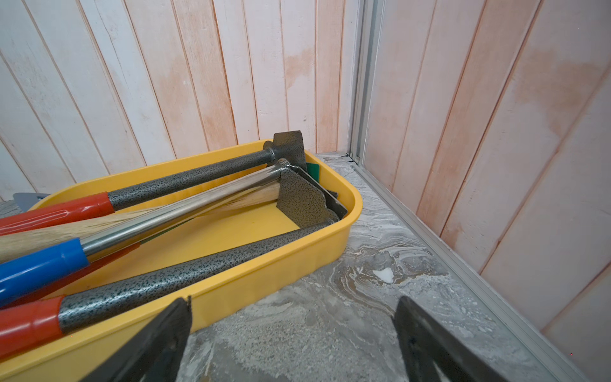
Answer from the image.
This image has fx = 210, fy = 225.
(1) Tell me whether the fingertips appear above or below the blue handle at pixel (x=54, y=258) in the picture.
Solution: Below.
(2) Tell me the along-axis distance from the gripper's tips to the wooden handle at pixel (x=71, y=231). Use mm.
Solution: ~92 mm.
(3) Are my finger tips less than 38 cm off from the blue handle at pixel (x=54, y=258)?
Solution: Yes.
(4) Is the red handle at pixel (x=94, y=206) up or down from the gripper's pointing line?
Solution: Down.
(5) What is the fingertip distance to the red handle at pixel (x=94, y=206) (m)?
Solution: ~0.257 m.
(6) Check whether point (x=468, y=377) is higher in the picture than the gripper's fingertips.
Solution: No.
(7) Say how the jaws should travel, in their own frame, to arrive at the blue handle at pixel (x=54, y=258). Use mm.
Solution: Left 186 mm, down 31 mm, forward 61 mm.
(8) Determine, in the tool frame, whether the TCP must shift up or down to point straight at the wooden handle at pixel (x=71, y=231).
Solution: Down.
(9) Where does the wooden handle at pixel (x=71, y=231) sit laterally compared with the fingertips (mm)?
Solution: Left 202 mm.
